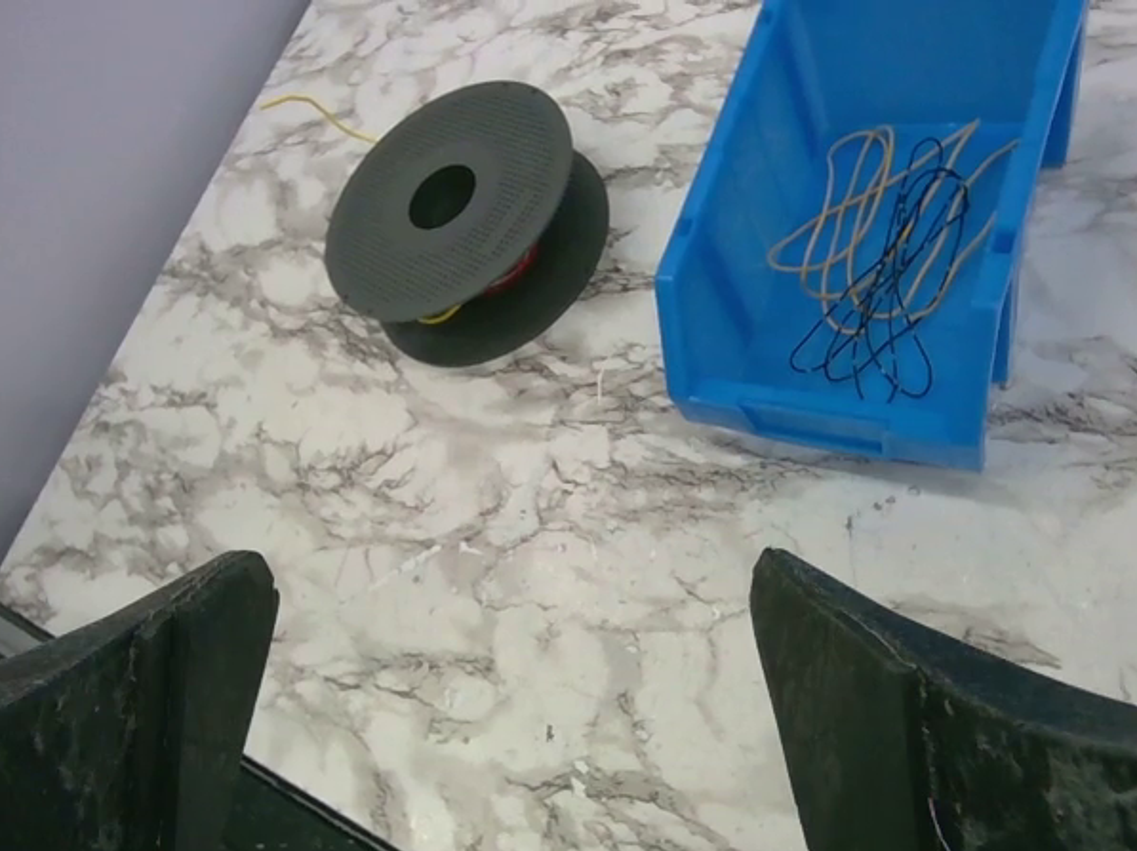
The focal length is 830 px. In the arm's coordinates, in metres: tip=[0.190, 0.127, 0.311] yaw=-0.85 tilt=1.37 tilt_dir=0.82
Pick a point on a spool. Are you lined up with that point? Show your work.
Spool: at (469, 217)
Where the gripper would land if lowered straight down: (811, 761)
Gap right in the picture: about -0.156 m
Gap up in the picture: about 0.343 m
Picture right, in the arm's axes = (cos(yaw), sin(yaw)) = (cos(-0.85), sin(-0.85)) = (0.660, -0.751)
Picture up, in the arm's axes = (-sin(yaw), cos(yaw)) = (0.751, 0.660)
Move = gap right * picture right + gap up * picture up = -0.156 * (0.660, -0.751) + 0.343 * (0.751, 0.660) = (0.155, 0.344) m
Goal = tip + move = (0.190, 0.127) + (0.155, 0.344) = (0.345, 0.471) m
Length of the move = sqrt(0.155^2 + 0.344^2) = 0.377 m
Lined up (within 0.02 m)? 0.377 >= 0.02, so no
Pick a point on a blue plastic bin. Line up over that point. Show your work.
Blue plastic bin: at (911, 65)
Where the gripper would land if lowered straight down: (811, 761)
Gap right in the picture: about 0.120 m
Gap up in the picture: about 0.354 m
Picture right, in the arm's axes = (cos(yaw), sin(yaw)) = (cos(-0.85), sin(-0.85)) = (0.660, -0.751)
Picture up, in the arm's axes = (-sin(yaw), cos(yaw)) = (0.751, 0.660)
Move = gap right * picture right + gap up * picture up = 0.120 * (0.660, -0.751) + 0.354 * (0.751, 0.660) = (0.345, 0.144) m
Goal = tip + move = (0.190, 0.127) + (0.345, 0.144) = (0.535, 0.271) m
Length of the move = sqrt(0.345^2 + 0.144^2) = 0.374 m
Lined up to begin with (within 0.02 m)? 0.374 >= 0.02, so no
